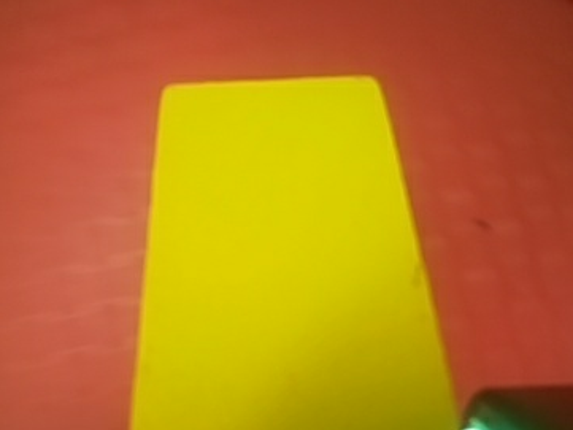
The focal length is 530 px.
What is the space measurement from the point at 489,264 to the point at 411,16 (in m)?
0.058

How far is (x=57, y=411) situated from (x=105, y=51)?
0.254 feet

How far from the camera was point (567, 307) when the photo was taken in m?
0.105

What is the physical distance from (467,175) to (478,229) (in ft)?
0.039

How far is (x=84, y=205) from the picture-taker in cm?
11.1

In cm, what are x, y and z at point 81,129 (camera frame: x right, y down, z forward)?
(-4.4, -1.8, 11.5)

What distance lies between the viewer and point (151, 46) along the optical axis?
119 mm

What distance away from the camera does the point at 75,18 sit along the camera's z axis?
12.1 cm

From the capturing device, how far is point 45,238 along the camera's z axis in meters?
0.109

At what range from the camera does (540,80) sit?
4.61 inches

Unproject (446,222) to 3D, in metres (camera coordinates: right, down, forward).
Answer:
(0.033, 0.001, 0.109)

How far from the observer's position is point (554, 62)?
0.388ft

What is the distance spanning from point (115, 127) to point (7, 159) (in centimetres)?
2.4

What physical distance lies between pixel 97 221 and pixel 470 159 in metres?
0.080

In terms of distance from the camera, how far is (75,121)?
4.54 inches

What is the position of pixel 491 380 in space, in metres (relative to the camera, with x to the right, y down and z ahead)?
(0.041, 0.033, 0.101)

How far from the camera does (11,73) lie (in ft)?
0.388

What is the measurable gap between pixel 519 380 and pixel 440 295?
0.024 m
